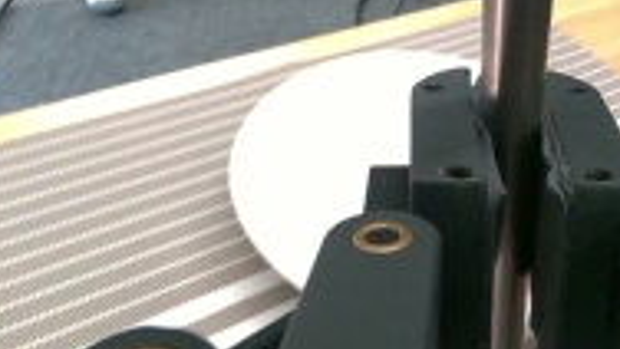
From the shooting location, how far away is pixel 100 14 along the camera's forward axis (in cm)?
160.3

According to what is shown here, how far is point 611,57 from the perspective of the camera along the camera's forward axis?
1.739ft

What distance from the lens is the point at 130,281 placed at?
373 mm

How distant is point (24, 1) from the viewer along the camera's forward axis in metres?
1.627

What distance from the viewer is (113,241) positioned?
0.391 m

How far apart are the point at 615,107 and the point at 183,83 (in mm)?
300

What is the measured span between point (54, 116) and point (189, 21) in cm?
119.6

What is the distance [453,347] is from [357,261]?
21mm

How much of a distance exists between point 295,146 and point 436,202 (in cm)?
33.0

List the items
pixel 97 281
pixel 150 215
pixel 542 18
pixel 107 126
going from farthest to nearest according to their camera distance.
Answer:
1. pixel 107 126
2. pixel 150 215
3. pixel 97 281
4. pixel 542 18

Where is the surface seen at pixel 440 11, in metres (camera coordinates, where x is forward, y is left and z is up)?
(0.567, -0.106, 0.133)

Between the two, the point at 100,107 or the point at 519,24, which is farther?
the point at 100,107

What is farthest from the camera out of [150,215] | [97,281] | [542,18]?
[150,215]

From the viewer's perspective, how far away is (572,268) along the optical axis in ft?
0.257

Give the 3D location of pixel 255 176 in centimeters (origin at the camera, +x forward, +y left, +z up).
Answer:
(38.0, 2.6, 0.0)

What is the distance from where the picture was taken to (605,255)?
7.7 centimetres

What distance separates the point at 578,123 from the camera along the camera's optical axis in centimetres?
8.8

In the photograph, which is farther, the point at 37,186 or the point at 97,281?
the point at 37,186

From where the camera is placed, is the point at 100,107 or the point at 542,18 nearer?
the point at 542,18

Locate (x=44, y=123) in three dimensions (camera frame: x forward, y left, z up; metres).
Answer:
(0.452, 0.151, 0.031)

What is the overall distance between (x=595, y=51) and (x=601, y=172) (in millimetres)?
508

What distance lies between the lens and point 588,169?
0.256 feet

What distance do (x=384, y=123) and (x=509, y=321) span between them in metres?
0.345
